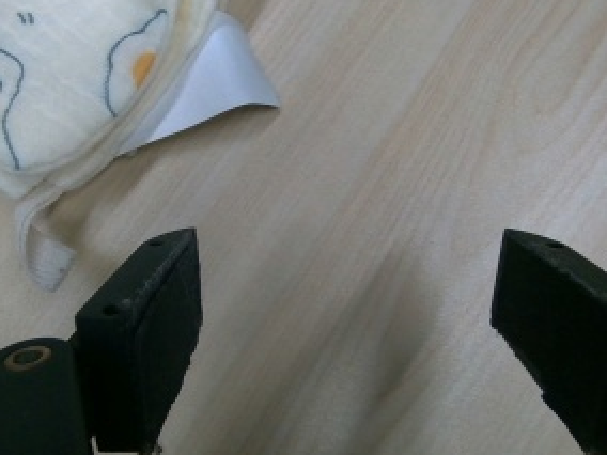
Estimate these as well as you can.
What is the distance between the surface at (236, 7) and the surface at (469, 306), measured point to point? 11.4 cm.
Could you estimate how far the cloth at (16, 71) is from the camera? 13.1 cm.
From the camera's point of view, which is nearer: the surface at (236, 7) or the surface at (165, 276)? The surface at (165, 276).
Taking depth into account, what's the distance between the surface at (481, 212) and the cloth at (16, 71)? 13.9 cm.
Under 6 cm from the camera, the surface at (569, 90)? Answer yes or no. No.
